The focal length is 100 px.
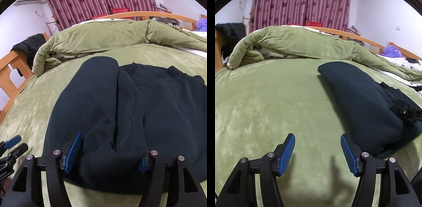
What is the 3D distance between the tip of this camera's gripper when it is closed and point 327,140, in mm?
55

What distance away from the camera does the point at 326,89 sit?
312 millimetres

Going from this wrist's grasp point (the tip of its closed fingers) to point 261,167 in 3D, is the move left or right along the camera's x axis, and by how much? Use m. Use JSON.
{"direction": "left", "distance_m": 0.043}

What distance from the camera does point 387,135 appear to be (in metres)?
0.133

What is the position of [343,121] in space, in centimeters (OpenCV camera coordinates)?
(5.7, 4.1, 21.3)

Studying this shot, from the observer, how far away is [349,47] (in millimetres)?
649

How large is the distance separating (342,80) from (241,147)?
281 mm

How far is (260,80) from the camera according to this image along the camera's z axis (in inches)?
13.00

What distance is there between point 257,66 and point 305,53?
30.7 cm

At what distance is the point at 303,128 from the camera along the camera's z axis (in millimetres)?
189

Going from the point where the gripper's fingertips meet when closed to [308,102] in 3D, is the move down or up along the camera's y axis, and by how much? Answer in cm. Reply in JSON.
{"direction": "up", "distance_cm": 4.6}

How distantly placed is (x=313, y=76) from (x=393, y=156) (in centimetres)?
37.3

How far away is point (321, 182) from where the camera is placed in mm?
112

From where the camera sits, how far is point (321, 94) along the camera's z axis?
11.38 inches

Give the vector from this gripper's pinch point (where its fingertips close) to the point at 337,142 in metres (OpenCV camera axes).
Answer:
(0.037, 0.027, 0.044)

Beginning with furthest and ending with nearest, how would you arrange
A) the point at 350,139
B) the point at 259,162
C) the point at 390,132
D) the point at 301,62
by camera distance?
the point at 301,62 > the point at 390,132 > the point at 350,139 > the point at 259,162

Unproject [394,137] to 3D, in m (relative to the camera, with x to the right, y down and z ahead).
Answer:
(0.135, 0.058, 0.128)

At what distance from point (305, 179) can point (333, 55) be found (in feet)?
2.291

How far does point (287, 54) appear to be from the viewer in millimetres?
559

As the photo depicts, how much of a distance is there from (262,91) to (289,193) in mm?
281

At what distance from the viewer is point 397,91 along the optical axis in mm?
337

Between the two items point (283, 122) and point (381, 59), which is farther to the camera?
point (381, 59)

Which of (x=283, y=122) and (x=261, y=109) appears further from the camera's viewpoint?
(x=261, y=109)

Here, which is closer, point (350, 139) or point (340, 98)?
point (350, 139)

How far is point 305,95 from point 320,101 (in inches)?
1.83

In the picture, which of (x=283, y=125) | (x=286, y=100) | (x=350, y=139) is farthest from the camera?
(x=286, y=100)

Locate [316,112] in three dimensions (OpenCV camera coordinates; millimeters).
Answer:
(-5, 21, 227)
